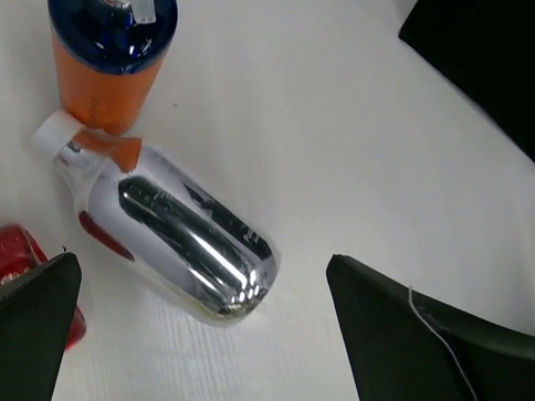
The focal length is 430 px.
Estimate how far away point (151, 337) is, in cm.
30.9
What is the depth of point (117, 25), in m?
0.17
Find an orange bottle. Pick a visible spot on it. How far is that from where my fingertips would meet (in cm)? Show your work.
Where the fingertips would meet: pixel (206, 267), depth ≈ 14.9 cm
Orange bottle: pixel (113, 9), depth ≈ 16.5 cm
Ahead = object depth − fingertip depth = 16.5 − 14.9 = 1.6 cm
Right of the fingertips ≈ -3.6 cm
Down from the fingertips ≈ -9.8 cm
Distance = √(ahead² + right² + down²) = √(1.6² + (-3.6)² + (-9.8)²) = 10.6 cm
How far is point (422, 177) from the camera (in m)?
0.39
